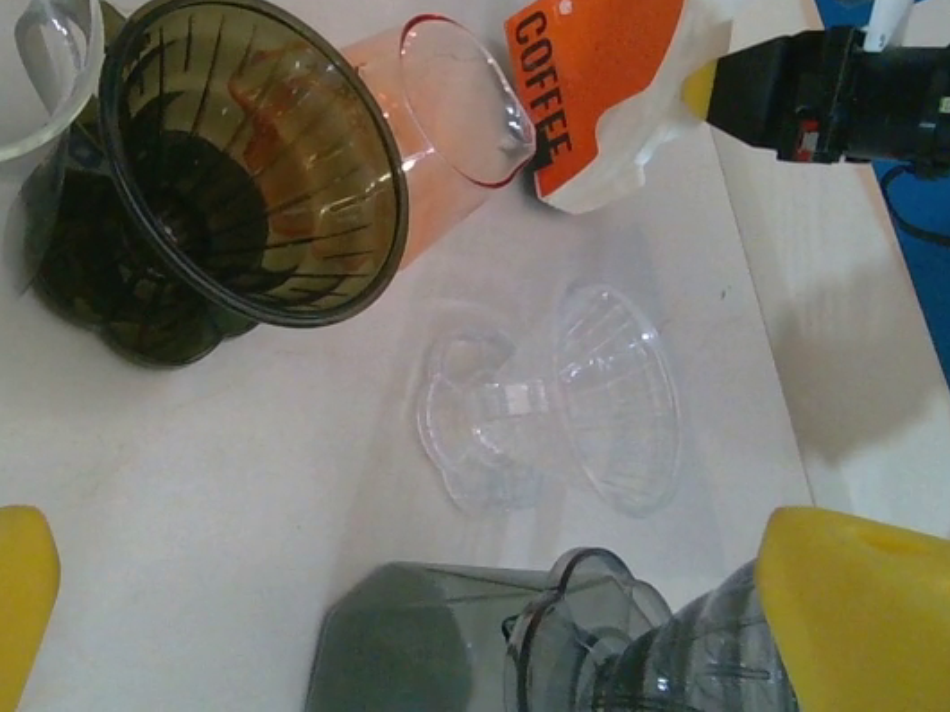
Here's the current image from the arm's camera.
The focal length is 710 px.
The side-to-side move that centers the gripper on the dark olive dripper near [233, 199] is 63 millimeters left.
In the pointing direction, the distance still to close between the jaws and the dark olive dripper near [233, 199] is 179 millimeters.
